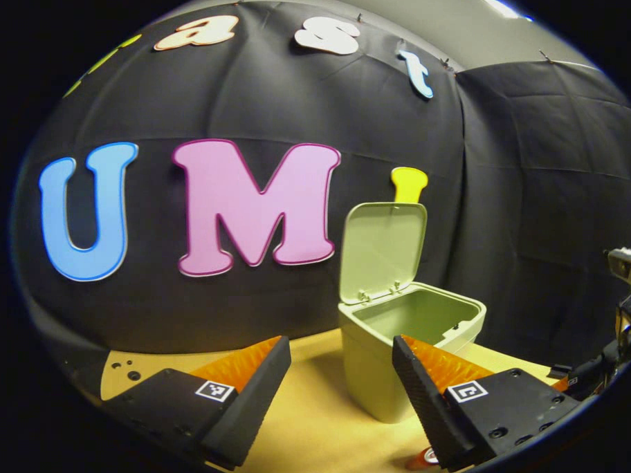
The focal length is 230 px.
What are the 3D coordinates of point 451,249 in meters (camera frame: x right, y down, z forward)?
(0.584, 0.066, 0.827)

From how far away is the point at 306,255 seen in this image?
49.4cm

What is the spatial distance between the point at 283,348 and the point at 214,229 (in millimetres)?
330

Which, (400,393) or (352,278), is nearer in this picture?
(400,393)

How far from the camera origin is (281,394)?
0.373m

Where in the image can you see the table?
(318, 428)

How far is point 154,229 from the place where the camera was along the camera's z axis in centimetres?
33.5

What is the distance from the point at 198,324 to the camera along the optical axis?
0.432 metres

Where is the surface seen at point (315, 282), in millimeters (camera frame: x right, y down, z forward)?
(-2, 128, 533)

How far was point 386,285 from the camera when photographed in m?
0.399

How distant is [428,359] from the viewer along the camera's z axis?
0.304 feet

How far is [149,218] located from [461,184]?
42.06 inches

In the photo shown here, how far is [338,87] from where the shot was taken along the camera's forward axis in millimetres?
453

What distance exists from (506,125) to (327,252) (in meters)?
0.986

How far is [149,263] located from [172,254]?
0.059 m

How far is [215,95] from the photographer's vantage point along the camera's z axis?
13.12 inches

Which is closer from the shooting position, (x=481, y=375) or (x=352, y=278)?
(x=481, y=375)

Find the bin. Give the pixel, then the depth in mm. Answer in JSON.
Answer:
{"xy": [371, 364], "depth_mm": 269}

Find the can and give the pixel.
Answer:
(427, 458)

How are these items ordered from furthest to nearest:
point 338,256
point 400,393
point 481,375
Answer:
1. point 338,256
2. point 400,393
3. point 481,375
